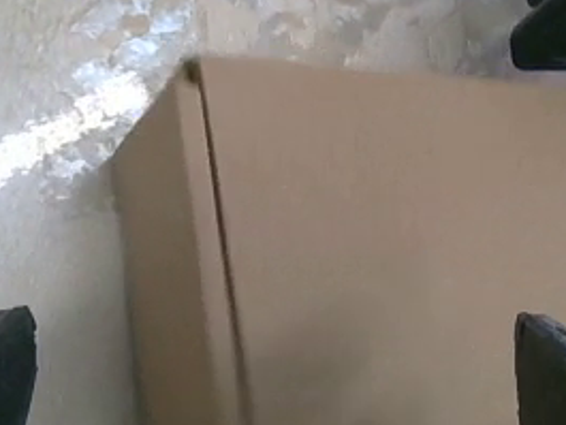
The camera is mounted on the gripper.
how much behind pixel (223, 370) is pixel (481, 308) around 33 millimeters
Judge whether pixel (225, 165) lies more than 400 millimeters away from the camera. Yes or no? no
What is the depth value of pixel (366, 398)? around 179 millimeters
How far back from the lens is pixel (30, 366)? around 150 millimeters
